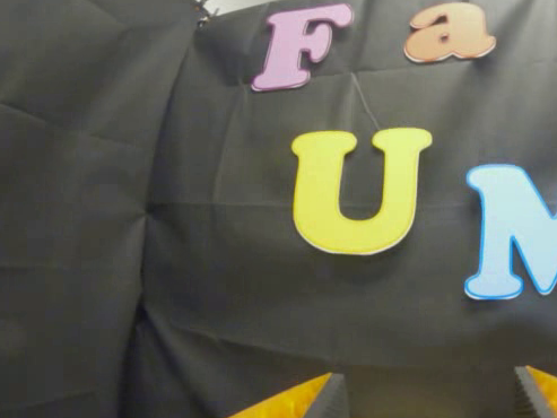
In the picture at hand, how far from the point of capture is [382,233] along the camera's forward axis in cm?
81.1

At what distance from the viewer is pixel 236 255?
0.964 meters

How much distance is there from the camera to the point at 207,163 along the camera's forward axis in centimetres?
105.7

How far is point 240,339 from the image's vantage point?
3.062 feet

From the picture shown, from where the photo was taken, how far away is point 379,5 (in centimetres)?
95.7

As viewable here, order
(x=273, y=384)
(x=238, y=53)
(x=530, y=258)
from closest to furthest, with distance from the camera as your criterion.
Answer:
1. (x=530, y=258)
2. (x=273, y=384)
3. (x=238, y=53)

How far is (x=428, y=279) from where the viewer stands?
74.8cm

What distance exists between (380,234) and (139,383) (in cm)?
97.5

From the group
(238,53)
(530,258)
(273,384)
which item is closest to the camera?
(530,258)

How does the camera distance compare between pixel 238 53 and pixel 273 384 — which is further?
pixel 238 53

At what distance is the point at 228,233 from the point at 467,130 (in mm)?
685

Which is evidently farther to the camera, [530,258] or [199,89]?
[199,89]

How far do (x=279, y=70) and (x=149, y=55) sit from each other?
497mm

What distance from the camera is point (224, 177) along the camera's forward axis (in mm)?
1022

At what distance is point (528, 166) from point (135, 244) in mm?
1125

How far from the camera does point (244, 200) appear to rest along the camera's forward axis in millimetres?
982

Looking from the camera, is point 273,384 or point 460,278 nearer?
point 460,278

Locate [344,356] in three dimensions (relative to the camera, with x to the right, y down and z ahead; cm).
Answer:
(13.6, 40.6, 80.8)

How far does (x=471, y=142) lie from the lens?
2.470 feet

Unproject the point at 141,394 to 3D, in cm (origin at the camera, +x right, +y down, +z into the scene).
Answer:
(-54.4, 67.6, 104.3)

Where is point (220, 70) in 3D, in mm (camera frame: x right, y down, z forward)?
(-227, -507, 1129)

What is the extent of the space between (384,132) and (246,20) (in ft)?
2.464

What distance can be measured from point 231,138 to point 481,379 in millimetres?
978
